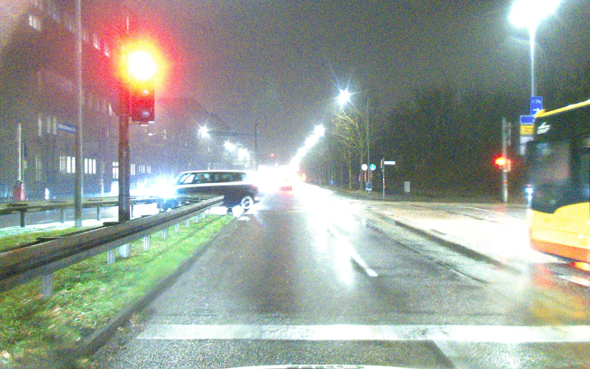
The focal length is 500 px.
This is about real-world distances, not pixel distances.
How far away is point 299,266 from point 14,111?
43257 millimetres

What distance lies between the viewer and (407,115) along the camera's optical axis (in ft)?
245

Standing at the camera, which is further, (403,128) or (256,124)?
(403,128)

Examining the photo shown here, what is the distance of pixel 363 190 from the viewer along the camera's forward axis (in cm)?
5788

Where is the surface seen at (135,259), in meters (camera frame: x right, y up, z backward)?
(-2.74, -1.23, -8.29)

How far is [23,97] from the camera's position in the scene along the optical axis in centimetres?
4520

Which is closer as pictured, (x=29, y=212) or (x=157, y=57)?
(x=157, y=57)

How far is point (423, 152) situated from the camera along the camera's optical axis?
7131cm

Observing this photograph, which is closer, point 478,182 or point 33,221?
point 33,221

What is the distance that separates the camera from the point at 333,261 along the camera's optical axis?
959 cm

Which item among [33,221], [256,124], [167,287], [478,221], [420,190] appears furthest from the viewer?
[420,190]

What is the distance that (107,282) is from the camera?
625 centimetres

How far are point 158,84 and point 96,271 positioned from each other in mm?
3280

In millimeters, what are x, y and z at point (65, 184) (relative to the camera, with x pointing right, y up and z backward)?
(-25352, -347, -53666)

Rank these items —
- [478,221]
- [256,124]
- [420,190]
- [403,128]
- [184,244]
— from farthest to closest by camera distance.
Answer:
[403,128], [420,190], [256,124], [478,221], [184,244]

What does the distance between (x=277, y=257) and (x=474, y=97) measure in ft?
162

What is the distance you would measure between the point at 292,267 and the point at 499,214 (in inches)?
594

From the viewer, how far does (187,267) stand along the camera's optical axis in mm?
8442

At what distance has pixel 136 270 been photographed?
23.7 ft

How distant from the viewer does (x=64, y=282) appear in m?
6.27

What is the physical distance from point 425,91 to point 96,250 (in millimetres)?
77240

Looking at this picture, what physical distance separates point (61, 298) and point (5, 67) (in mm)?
44244

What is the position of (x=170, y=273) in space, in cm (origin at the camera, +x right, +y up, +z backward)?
(-196, -132, -751)
